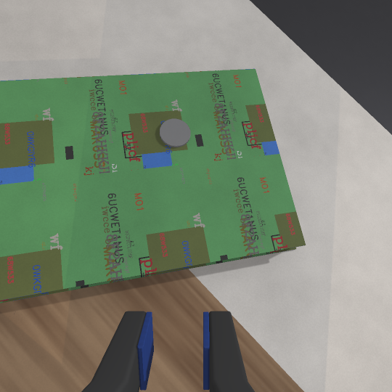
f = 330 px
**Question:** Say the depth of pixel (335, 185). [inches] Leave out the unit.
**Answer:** 9

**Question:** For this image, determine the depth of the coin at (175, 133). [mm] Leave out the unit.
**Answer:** 213

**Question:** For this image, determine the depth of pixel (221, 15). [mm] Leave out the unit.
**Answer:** 274

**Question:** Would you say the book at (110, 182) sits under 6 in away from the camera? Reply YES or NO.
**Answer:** NO

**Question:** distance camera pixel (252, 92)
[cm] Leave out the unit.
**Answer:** 24

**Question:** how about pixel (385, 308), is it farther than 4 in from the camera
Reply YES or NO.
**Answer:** YES

